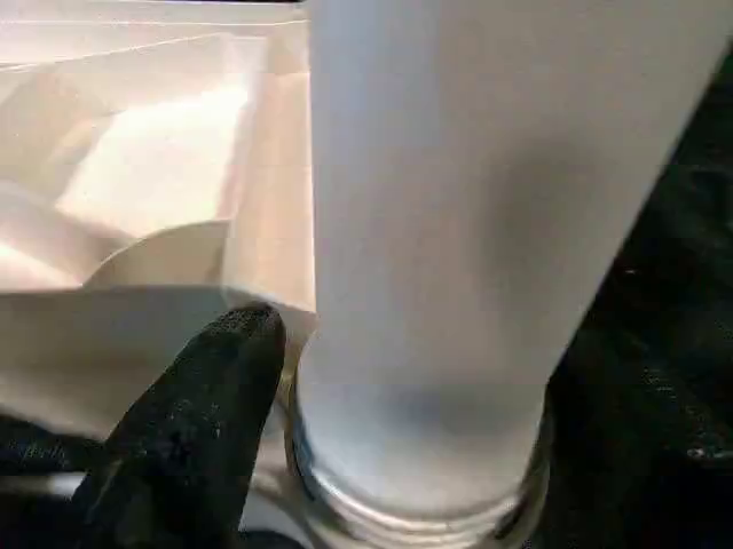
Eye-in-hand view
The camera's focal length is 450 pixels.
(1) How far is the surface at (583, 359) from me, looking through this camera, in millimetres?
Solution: 78
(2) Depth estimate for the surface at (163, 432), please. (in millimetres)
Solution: 64
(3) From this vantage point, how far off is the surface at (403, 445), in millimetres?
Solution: 73
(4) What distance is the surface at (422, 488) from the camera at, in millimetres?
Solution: 79
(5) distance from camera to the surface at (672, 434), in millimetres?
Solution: 63
